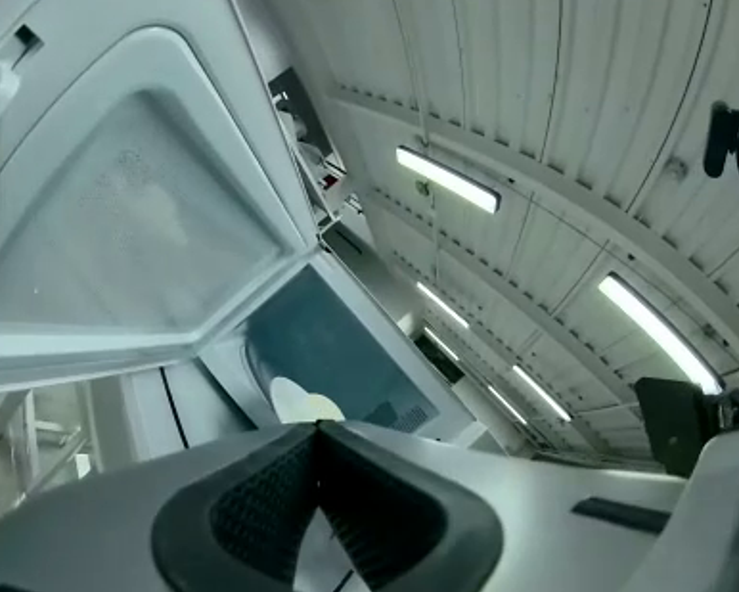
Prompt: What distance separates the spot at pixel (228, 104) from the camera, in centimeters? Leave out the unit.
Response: 10.4

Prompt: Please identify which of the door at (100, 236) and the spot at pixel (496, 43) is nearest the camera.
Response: door at (100, 236)

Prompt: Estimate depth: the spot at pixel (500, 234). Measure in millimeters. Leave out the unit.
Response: 3142

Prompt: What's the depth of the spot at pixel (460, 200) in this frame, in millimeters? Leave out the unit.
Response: 3229

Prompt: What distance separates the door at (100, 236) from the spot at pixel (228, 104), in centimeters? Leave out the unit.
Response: 9.3

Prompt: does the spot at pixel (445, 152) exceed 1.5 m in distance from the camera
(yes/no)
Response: yes

